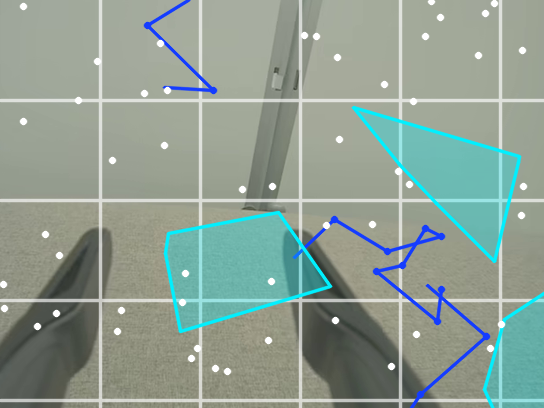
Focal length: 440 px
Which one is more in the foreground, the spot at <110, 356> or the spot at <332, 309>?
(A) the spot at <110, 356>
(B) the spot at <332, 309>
B

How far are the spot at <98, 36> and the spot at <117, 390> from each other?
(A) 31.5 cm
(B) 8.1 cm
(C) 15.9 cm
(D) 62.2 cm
D

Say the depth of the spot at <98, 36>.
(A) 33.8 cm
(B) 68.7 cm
B

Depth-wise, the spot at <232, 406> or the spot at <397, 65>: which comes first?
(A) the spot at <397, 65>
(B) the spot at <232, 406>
B

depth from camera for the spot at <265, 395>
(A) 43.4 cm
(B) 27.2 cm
B

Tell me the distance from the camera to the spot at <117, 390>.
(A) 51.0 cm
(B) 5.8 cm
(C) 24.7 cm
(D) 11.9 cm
C

